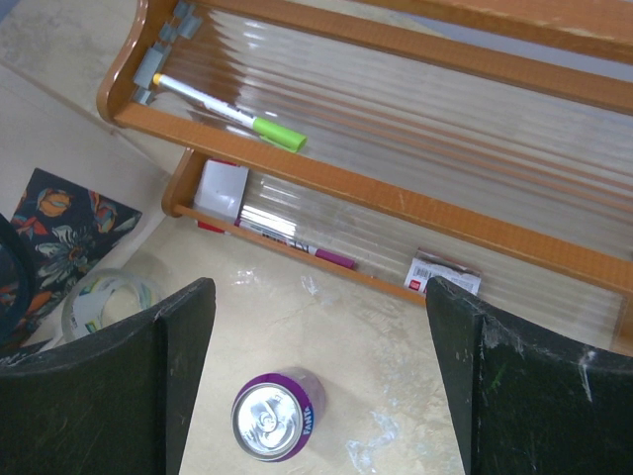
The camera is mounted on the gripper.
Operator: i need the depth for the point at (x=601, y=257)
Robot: about 0.243 m
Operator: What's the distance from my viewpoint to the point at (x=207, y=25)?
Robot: about 0.335 m
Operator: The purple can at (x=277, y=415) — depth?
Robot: about 0.289 m
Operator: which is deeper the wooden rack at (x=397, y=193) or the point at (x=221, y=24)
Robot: the point at (x=221, y=24)
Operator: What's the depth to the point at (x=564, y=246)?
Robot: about 0.248 m
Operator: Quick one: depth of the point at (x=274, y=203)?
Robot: about 0.451 m
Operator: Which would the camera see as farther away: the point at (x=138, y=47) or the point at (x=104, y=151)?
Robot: the point at (x=104, y=151)
